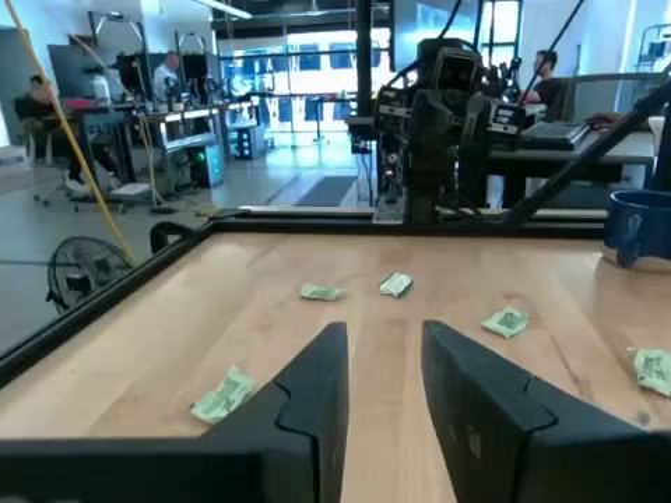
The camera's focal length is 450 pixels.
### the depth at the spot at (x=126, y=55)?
3.59m

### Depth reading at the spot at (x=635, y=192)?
0.60m

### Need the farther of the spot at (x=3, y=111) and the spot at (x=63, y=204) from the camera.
The spot at (x=3, y=111)

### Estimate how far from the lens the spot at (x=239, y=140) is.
4.70m

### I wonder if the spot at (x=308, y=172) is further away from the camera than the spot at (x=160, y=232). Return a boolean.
True

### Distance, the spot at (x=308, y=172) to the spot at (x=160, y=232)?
3.63m

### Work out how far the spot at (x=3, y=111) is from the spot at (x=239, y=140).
2.78m

